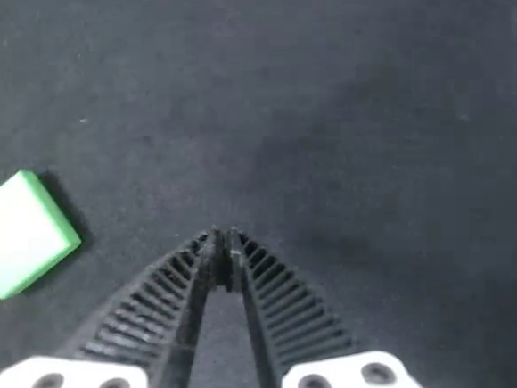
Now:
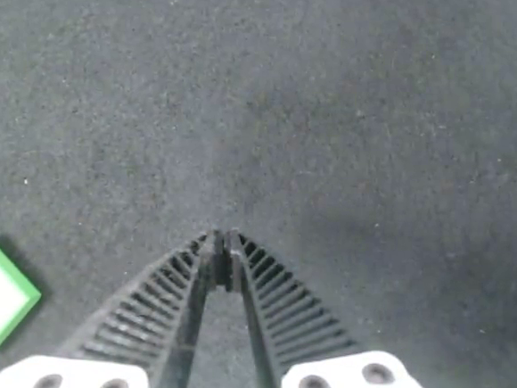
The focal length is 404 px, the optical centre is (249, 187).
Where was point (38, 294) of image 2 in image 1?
[79, 241]
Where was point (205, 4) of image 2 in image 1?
out of view
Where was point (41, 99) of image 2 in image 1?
[114, 36]
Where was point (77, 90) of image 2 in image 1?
[156, 34]
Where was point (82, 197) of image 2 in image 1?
[142, 148]
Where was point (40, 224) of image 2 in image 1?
[92, 168]
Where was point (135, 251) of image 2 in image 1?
[190, 213]
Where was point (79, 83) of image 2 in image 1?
[159, 27]
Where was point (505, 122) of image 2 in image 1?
out of view
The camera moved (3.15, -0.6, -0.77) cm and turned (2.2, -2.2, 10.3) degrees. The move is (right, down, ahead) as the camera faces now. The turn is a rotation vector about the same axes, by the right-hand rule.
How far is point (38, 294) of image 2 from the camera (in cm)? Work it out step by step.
In image 1: (79, 241)
Lens distortion: small
Without the rotation = (79, 241) rotated by (-2.2, 2.2, -10.3) degrees = (109, 284)
Shift in x = 109 − 38 = 71 px
Pixels from centre = 109 − 249 = -140 px
Depth = (focal length × move right − pixels from centre × move ahead) ÷ shift = (404 × 3.15 − (-140) × (-0.77)) ÷ 71 = (1272.6 − 107.8) ÷ 71 = 1164.8 ÷ 71 = 16.4 cm
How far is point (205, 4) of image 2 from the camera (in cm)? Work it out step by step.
In image 1: out of view, so can't triangulate
Depth by eye ≈ 15.8 cm
